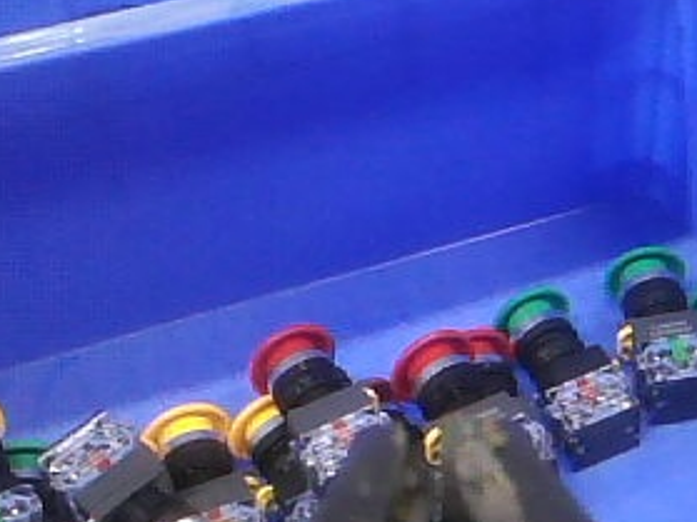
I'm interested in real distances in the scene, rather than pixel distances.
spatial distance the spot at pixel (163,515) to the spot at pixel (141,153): 0.162 metres.
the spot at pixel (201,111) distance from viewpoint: 0.531 metres.
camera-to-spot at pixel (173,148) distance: 0.538 metres.
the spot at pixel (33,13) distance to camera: 0.822 metres.
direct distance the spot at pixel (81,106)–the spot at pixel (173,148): 0.045 metres.
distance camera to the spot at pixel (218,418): 0.518 metres.
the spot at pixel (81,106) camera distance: 0.513 metres.
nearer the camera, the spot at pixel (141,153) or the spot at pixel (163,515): The spot at pixel (163,515).
